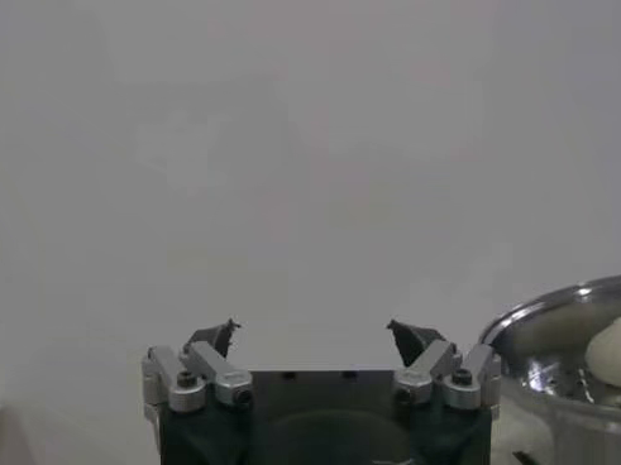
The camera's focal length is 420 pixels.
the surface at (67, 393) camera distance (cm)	60.5
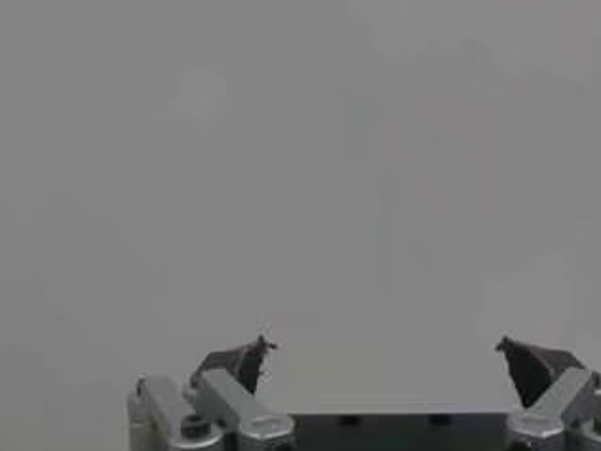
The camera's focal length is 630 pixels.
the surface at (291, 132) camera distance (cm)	59.7
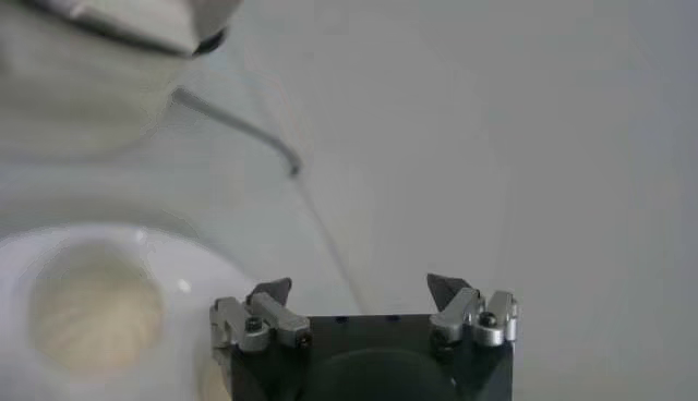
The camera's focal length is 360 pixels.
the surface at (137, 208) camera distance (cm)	34.6
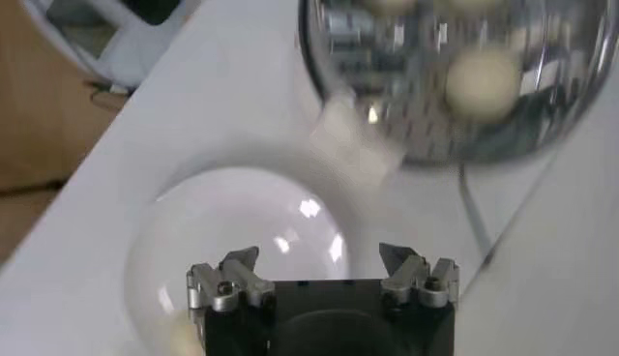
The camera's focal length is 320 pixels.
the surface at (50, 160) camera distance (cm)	106.8
